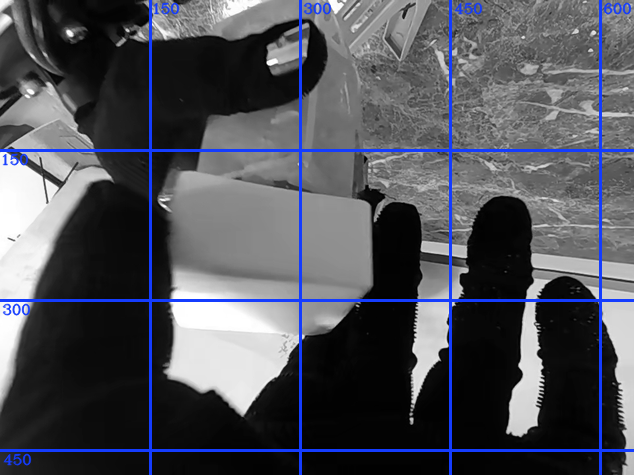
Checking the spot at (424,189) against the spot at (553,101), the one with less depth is the spot at (553,101).
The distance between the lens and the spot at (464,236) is 22.4 inches.
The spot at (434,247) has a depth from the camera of 24.9 inches.
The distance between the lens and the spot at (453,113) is 14.7 inches.
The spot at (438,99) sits 14.4 inches from the camera.
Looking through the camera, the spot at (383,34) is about 12.8 inches away.
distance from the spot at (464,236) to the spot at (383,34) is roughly 13.9 inches
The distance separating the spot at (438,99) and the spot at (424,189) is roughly 6.1 inches.
